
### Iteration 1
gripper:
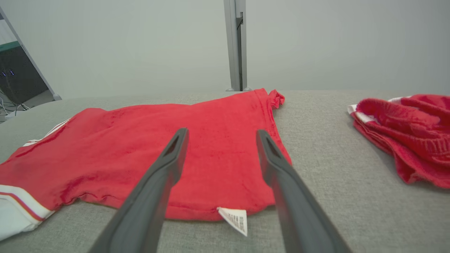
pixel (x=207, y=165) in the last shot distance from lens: 0.192 m.
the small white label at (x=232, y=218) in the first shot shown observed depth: 0.140 m.

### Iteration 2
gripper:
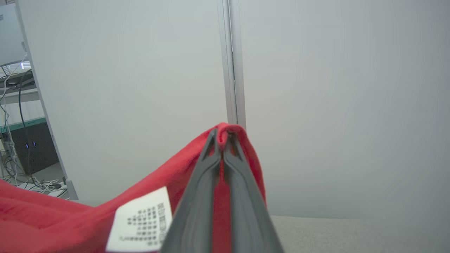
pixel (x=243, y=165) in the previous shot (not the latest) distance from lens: 0.184 m.

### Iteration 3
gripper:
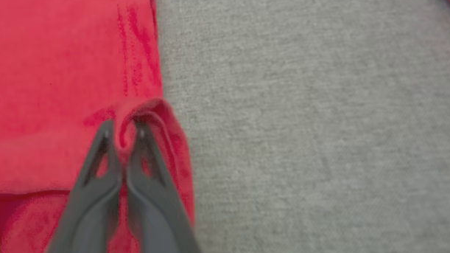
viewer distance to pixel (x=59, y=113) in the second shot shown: 0.867 m.

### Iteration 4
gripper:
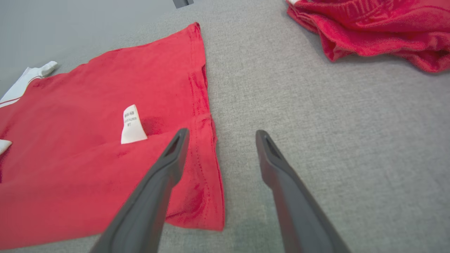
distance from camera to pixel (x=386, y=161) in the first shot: 0.191 m.
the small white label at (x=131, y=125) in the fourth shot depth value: 0.149 m.
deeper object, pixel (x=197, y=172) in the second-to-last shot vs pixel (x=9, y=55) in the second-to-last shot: Pixel (x=9, y=55) in the second-to-last shot.
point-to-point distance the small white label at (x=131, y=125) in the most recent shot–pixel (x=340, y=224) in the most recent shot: 0.170 m.
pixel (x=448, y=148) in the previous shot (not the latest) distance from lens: 0.143 m.
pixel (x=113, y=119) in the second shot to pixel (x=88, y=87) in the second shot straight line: 0.188 m.
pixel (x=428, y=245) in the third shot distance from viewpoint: 0.128 m.
